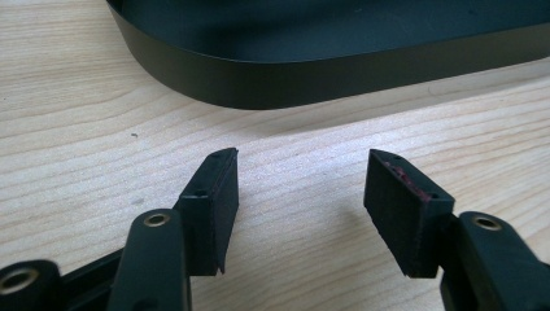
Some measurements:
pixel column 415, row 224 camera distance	6.9 cm
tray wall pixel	column 273, row 78
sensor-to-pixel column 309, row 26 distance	15.7 cm
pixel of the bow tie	not in the image
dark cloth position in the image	not visible
